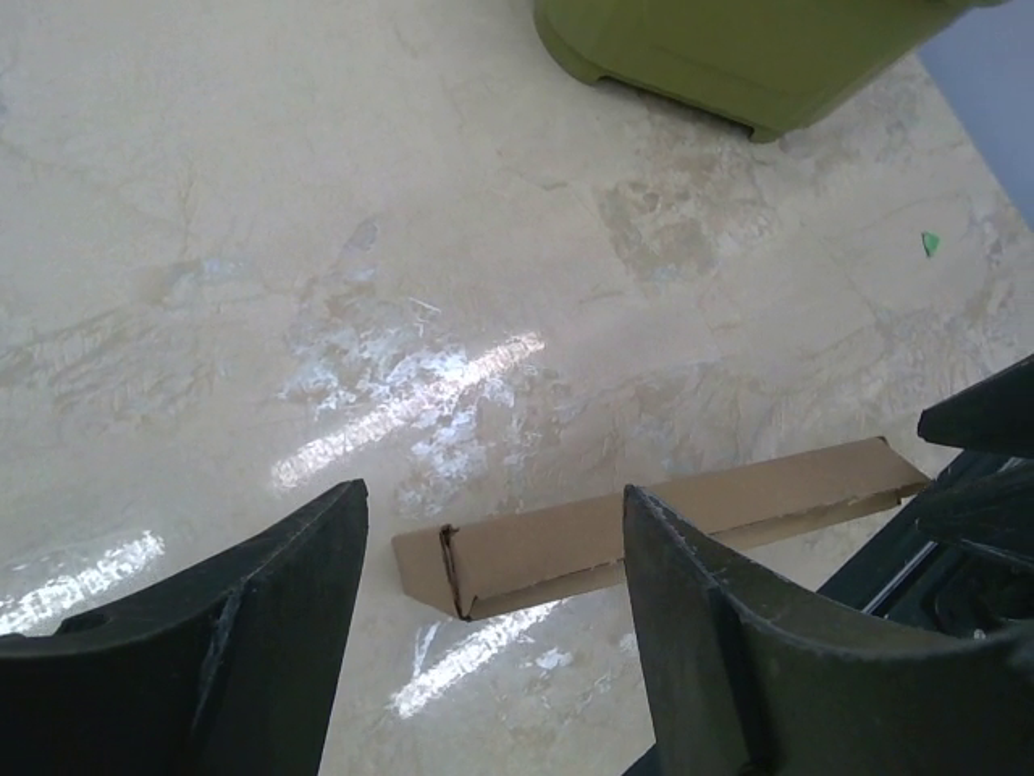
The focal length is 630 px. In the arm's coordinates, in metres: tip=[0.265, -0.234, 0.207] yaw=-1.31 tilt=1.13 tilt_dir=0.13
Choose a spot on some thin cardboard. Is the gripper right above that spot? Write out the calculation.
Thin cardboard: at (504, 565)
Where the gripper would land: (407, 535)
Gap right in the image ≈ 0.019 m
Gap up in the image ≈ -0.015 m
Image right, in the arm's axes = (cos(yaw), sin(yaw)) = (cos(-1.31), sin(-1.31)) = (0.258, -0.966)
Image up, in the arm's axes = (-sin(yaw), cos(yaw)) = (0.966, 0.258)
Move = gap right · image right + gap up · image up = 0.019 · (0.258, -0.966) + (-0.015) · (0.966, 0.258) = (-0.010, -0.022) m
Target = tip + move = (0.265, -0.234) + (-0.010, -0.022) = (0.255, -0.256) m
Distance to move = √((-0.010)² + (-0.022)²) = 0.024 m
Lined up (within 0.02 m)? 0.024 ≥ 0.02, so no
